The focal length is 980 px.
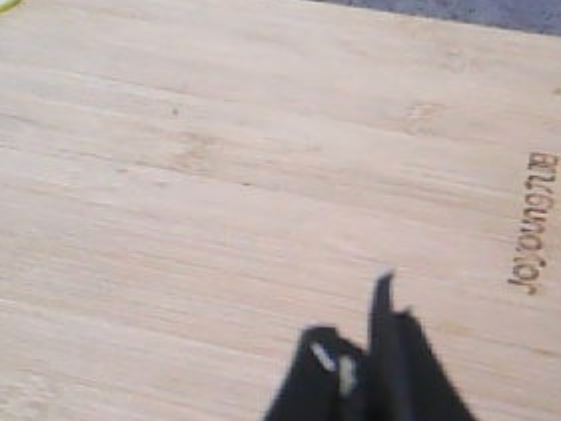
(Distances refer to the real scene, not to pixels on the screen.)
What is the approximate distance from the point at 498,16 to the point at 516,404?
237mm

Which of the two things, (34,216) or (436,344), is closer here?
(436,344)

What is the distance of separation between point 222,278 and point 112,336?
36 millimetres

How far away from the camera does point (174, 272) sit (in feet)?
0.99

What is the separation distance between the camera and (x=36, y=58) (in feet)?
1.28

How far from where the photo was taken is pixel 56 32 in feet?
1.33

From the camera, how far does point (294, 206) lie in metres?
0.32

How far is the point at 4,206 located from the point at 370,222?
4.63 inches

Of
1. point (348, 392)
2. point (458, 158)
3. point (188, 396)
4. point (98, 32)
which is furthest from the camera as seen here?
point (98, 32)

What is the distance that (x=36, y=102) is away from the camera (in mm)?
369

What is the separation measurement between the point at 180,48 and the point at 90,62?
0.04 meters

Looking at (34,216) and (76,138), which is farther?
(76,138)

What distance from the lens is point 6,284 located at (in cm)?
29.9

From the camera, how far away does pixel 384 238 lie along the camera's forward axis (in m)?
0.31

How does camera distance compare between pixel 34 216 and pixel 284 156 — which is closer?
pixel 34 216

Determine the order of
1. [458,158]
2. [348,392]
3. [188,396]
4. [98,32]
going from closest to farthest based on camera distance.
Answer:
[348,392]
[188,396]
[458,158]
[98,32]

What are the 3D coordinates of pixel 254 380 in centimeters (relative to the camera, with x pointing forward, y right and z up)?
(27.0, -0.7, -4.5)

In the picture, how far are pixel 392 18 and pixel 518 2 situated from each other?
0.270 ft

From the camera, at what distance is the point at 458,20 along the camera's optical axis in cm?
44.7

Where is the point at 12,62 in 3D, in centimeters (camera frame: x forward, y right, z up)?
(38.9, -10.4, 5.8)

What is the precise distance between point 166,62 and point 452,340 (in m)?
0.17

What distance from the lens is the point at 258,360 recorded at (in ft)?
0.90

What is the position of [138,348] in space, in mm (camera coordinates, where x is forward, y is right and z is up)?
(279, -39, -38)
